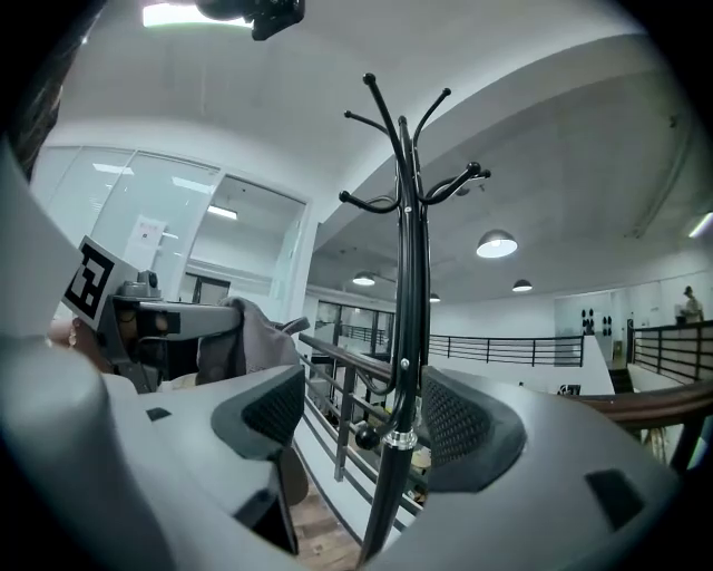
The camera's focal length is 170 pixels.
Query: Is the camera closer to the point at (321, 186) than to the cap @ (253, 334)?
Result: no
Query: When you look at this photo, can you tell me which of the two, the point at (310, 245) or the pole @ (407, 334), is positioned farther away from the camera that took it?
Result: the point at (310, 245)
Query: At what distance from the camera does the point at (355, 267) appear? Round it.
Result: approximately 520 centimeters
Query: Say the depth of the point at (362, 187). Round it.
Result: approximately 118 centimeters
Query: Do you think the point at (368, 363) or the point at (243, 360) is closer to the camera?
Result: the point at (243, 360)
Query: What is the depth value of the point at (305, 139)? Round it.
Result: approximately 162 centimeters
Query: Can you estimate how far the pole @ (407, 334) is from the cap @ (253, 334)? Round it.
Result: approximately 20 centimeters
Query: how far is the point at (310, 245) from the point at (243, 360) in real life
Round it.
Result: approximately 155 centimeters
